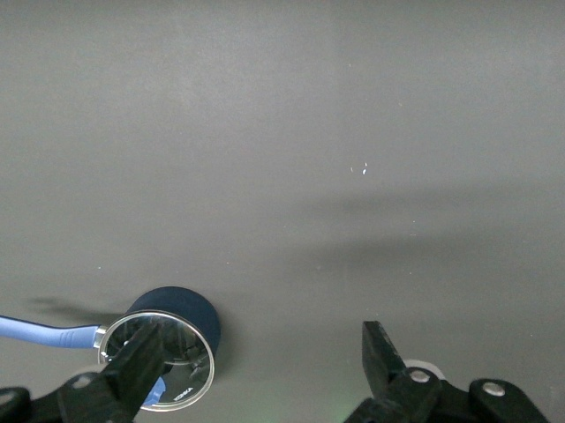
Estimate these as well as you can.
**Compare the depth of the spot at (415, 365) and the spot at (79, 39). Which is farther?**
the spot at (415, 365)

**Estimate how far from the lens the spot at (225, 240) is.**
approx. 53.4 cm

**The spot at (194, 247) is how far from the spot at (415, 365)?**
approx. 42.6 cm

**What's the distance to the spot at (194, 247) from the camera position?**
approx. 53.8 cm

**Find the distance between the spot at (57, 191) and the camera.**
approx. 51.8 cm

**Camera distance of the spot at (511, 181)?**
approx. 50.2 cm

